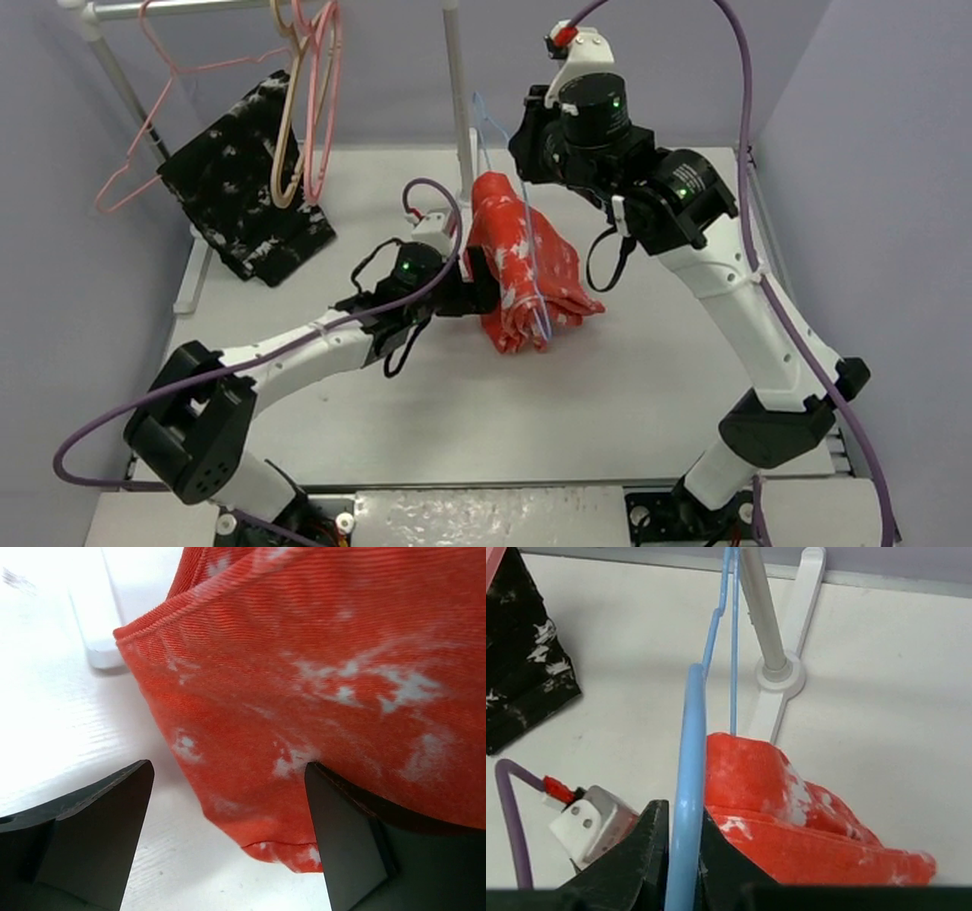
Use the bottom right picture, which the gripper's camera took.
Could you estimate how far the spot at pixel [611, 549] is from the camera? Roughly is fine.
30 in or so.

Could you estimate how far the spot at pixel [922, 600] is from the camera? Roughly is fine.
25 in or so.

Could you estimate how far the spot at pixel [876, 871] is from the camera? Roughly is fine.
13 in or so.

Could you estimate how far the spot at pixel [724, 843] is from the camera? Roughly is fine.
4 in or so.

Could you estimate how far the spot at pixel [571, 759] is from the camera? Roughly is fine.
25 in or so.

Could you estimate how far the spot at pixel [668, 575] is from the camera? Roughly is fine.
28 in or so.

